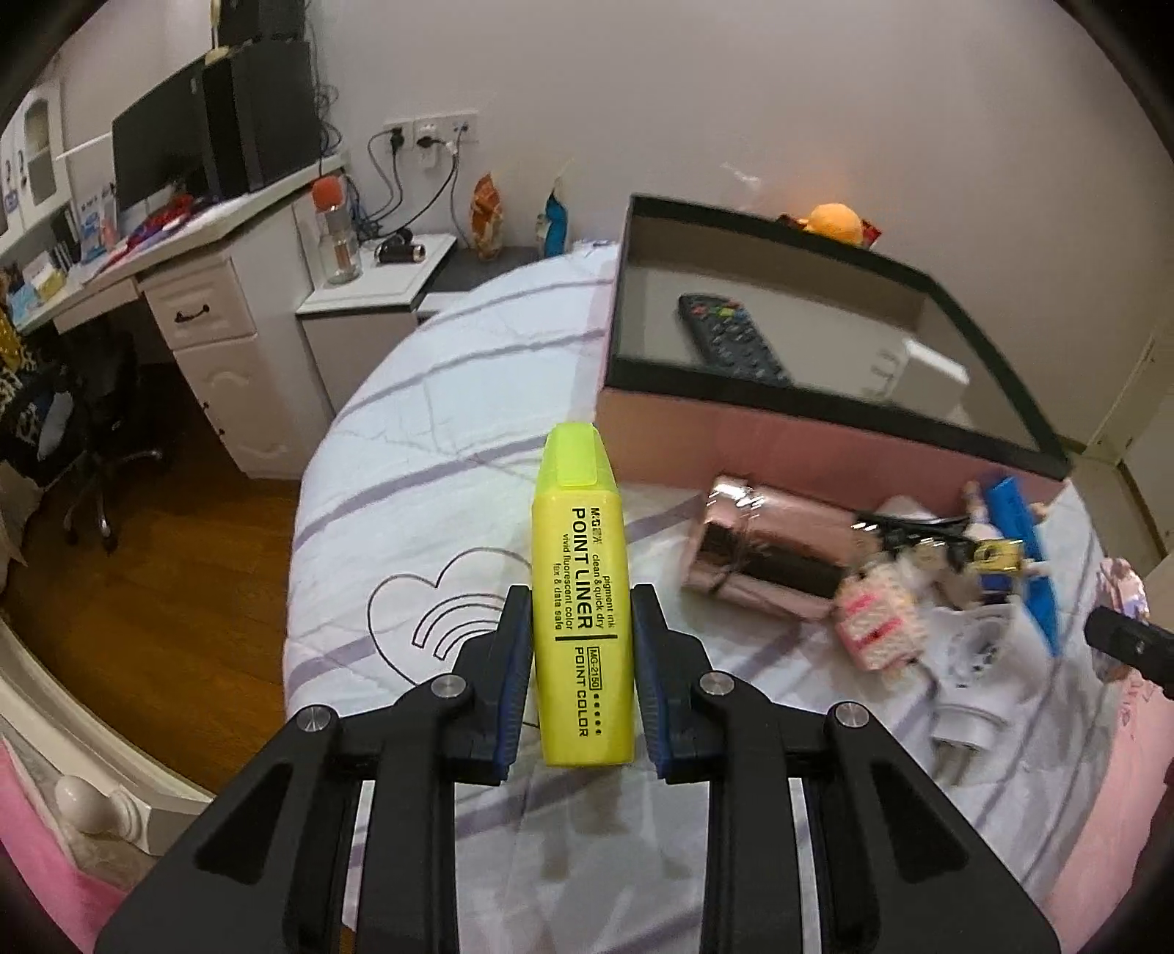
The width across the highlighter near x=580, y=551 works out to 24 millimeters.
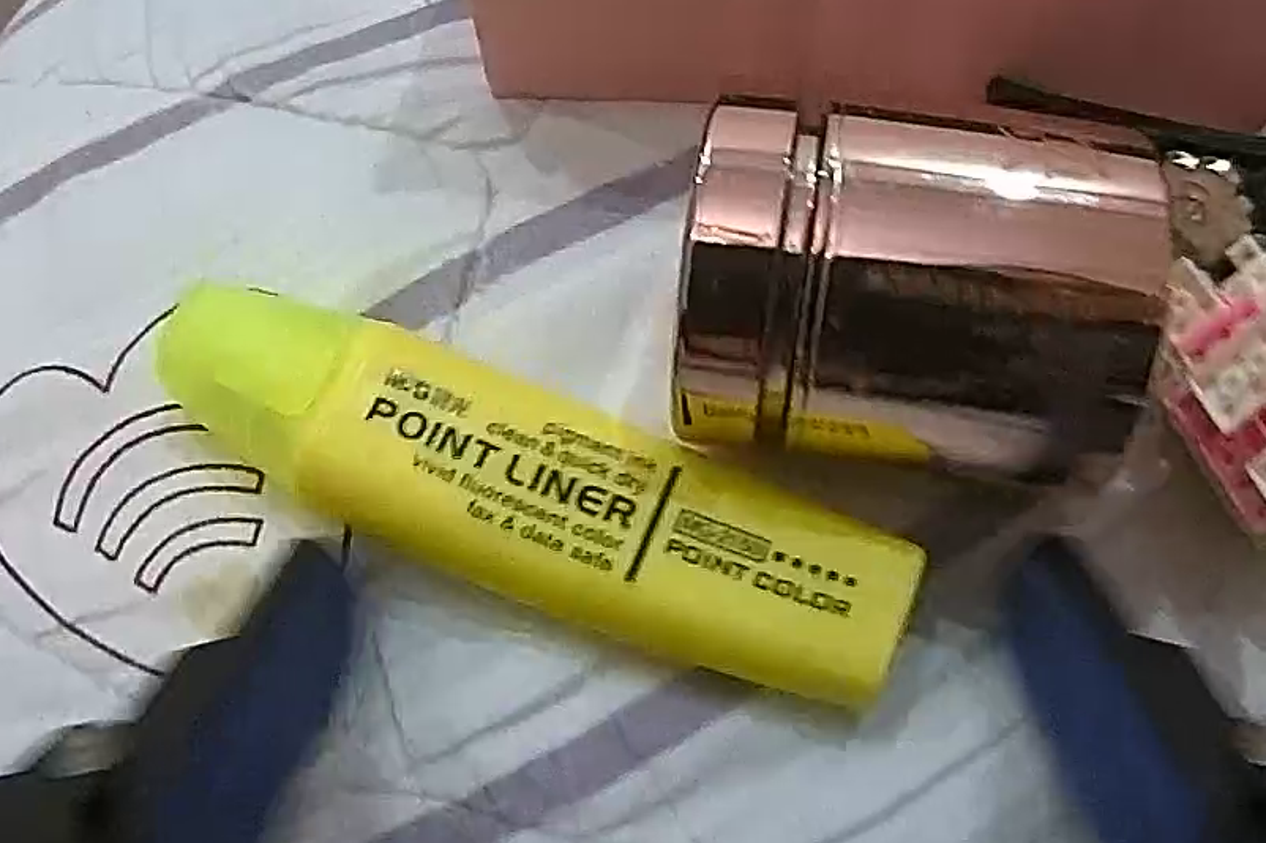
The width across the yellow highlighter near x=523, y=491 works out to 24 millimeters.
